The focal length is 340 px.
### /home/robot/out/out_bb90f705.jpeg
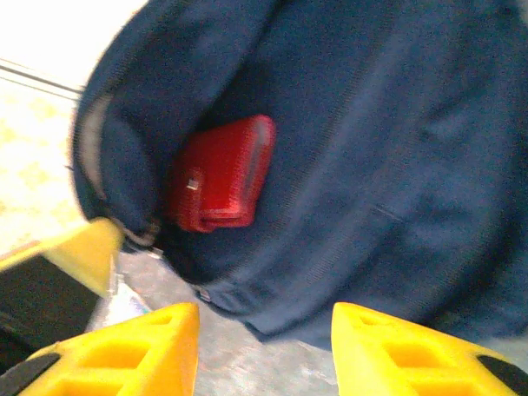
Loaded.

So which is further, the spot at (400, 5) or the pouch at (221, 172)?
pouch at (221, 172)

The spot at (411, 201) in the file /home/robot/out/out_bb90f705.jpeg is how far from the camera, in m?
0.178

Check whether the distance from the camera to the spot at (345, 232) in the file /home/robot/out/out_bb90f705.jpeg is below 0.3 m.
Yes.

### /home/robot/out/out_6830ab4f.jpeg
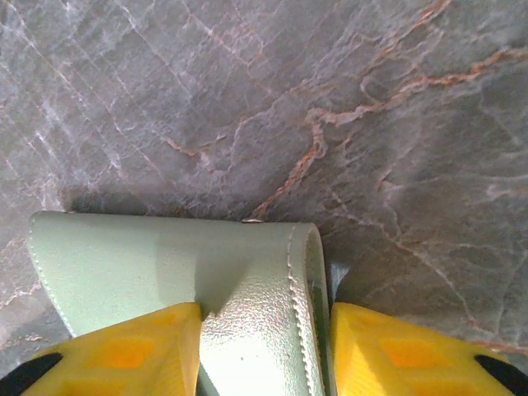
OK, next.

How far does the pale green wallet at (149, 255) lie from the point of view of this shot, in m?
0.100

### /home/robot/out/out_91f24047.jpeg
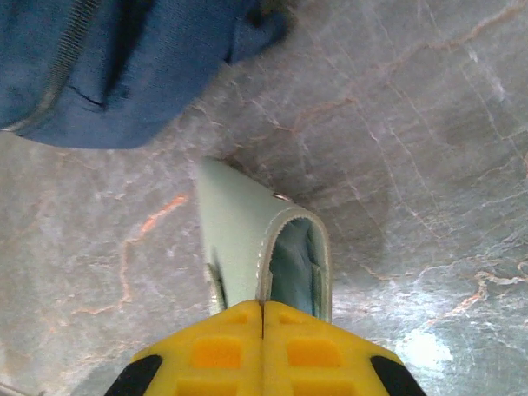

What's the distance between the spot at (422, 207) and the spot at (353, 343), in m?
0.084

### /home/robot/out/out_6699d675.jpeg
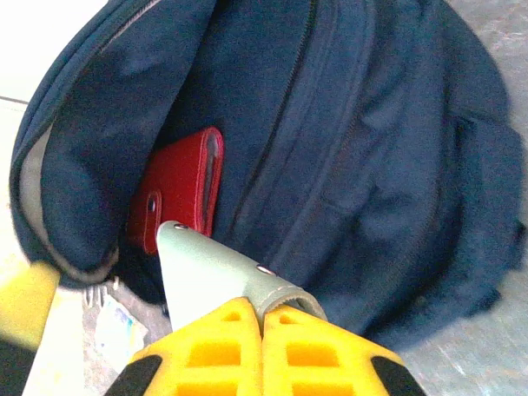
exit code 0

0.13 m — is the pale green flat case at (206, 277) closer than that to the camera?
Yes.

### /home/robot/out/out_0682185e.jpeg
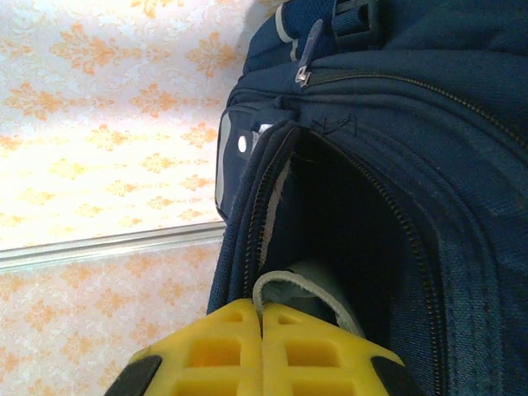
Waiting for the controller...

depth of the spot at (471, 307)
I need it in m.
0.087

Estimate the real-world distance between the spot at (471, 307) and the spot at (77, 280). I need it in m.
0.769

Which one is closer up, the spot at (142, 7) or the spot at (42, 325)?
spot at (142, 7)

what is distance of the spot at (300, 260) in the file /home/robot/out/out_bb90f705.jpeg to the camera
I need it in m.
0.207

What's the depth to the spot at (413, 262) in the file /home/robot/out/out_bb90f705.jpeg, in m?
0.184

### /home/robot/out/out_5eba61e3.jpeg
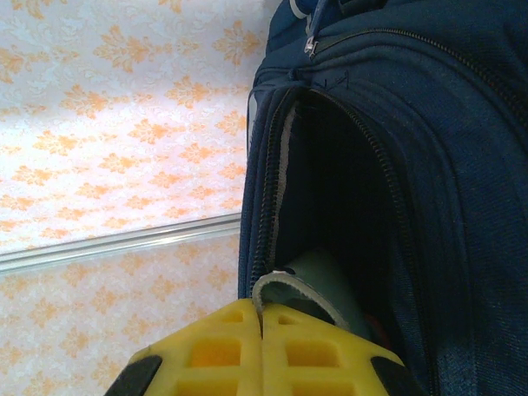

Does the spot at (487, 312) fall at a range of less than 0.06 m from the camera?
No.

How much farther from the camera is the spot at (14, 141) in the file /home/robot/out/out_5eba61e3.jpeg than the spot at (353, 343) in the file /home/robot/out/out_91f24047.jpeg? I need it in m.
0.364

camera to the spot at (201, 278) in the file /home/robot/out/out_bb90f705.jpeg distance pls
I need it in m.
0.247

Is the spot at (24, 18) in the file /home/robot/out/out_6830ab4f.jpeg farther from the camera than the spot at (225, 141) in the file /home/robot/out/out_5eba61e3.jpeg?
No.

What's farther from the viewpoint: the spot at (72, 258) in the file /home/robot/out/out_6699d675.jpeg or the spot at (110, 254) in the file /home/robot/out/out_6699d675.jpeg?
spot at (110, 254) in the file /home/robot/out/out_6699d675.jpeg

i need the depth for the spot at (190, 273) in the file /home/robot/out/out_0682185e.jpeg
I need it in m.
0.766

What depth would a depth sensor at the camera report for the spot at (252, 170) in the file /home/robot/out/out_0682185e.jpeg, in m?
0.106

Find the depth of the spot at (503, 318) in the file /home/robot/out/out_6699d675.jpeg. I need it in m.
0.200

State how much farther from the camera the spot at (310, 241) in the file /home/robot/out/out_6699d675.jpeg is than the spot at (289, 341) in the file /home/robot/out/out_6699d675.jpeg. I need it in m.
0.123

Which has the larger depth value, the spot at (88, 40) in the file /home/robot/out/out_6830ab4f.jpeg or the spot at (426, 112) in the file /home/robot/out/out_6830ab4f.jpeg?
spot at (88, 40) in the file /home/robot/out/out_6830ab4f.jpeg

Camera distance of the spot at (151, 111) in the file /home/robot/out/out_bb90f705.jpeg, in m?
0.202

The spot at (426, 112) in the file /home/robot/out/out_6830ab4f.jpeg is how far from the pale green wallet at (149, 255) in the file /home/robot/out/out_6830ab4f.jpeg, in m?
0.082

